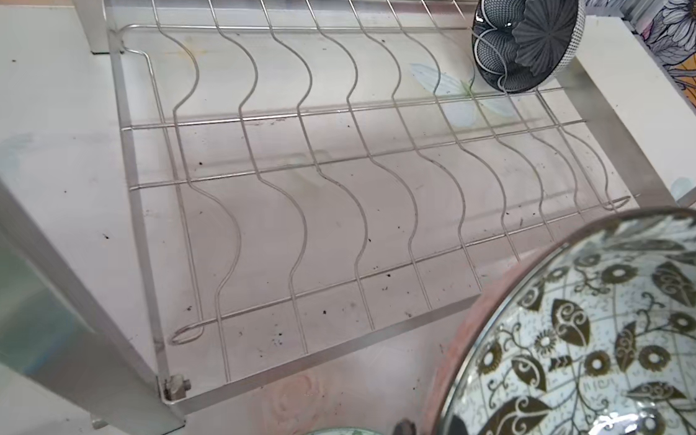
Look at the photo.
camera-to-spot at pixel [656, 54] distance: 59.2 centimetres
the held bowl near [642, 398] observed depth: 12.2 centimetres
deeper object, the spot at pixel [665, 95] vs the spot at pixel [303, 298]: the spot at pixel [665, 95]
the spot at pixel [85, 129] depth value: 32.1 centimetres
line length the held bowl near [642, 398] to the spot at pixel [36, 316]: 16.6 centimetres
the spot at pixel [618, 277] z distance from camera: 11.3 centimetres
3D distance between the spot at pixel [81, 135] and the spot at pixel [665, 95]: 62.6 centimetres
